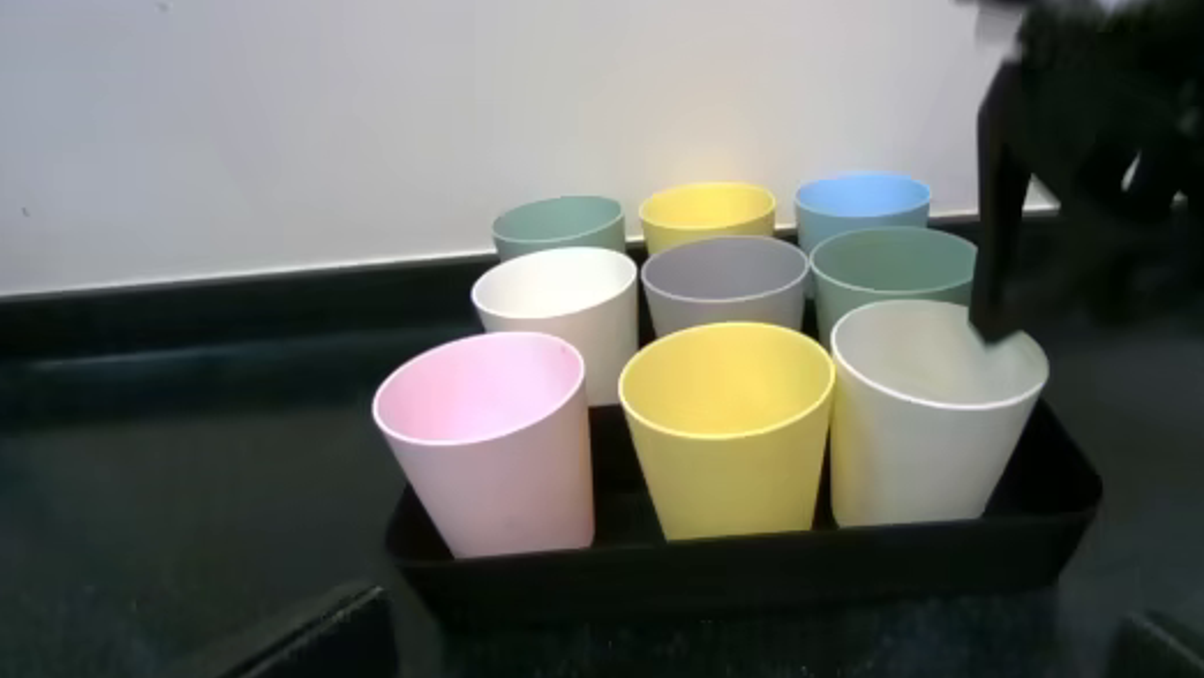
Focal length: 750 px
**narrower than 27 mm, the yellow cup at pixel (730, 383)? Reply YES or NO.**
NO

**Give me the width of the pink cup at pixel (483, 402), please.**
63 mm

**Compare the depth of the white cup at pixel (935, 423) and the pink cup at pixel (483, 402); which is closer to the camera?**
the white cup

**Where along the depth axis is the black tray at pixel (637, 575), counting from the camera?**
261 mm

